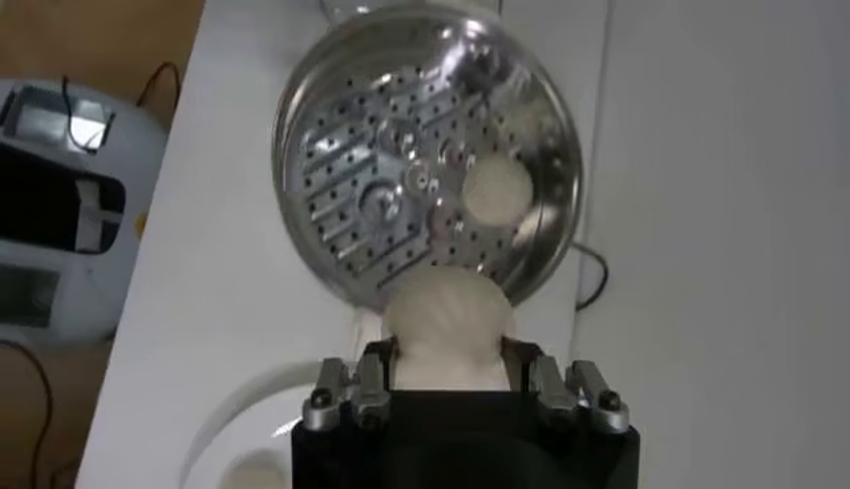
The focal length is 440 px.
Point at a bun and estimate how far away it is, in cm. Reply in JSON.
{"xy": [494, 188], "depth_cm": 45.2}
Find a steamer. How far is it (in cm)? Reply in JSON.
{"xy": [425, 160], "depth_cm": 46.6}
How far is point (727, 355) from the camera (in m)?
0.714
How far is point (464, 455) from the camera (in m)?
0.128
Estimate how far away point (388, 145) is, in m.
0.457
